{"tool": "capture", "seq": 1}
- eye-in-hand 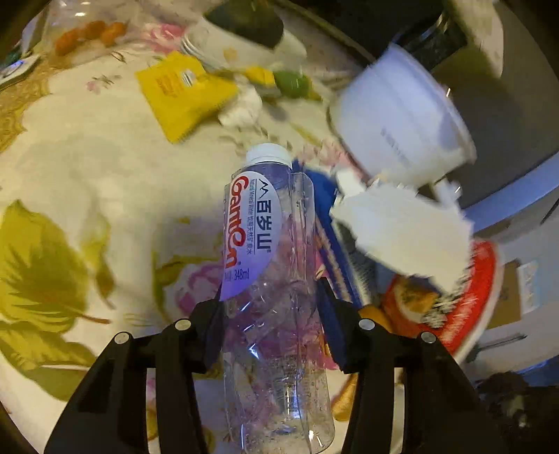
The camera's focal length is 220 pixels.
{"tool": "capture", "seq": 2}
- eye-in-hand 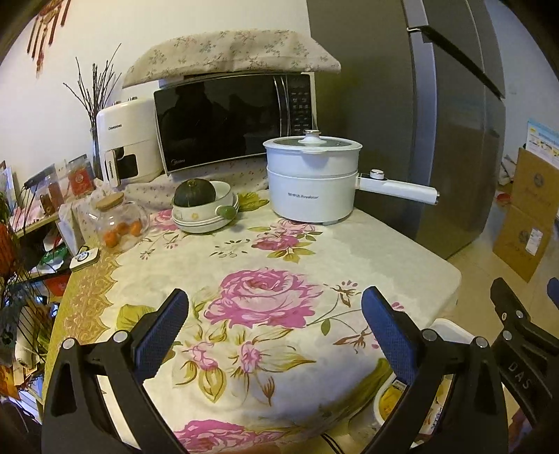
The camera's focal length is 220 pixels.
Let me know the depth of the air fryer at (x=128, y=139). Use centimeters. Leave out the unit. 52.0
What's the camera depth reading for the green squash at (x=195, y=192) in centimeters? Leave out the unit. 46.6
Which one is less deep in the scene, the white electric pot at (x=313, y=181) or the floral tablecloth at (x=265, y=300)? floral tablecloth
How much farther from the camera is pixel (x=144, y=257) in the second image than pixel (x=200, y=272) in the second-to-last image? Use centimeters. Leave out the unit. 27.5
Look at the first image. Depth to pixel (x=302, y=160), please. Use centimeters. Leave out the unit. 24.3
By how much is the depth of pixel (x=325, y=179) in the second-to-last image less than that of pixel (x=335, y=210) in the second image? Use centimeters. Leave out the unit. 26.8
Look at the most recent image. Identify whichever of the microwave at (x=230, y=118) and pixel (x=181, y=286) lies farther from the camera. microwave at (x=230, y=118)
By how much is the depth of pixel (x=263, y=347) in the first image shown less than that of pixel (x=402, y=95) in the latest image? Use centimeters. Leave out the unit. 33.2
